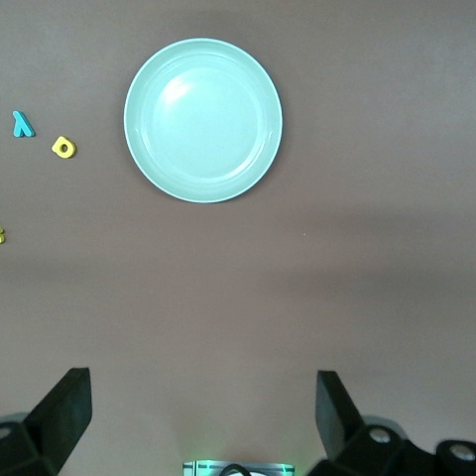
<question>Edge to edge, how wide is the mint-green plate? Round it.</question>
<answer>0.20 metres.</answer>
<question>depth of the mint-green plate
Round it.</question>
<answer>0.50 metres.</answer>
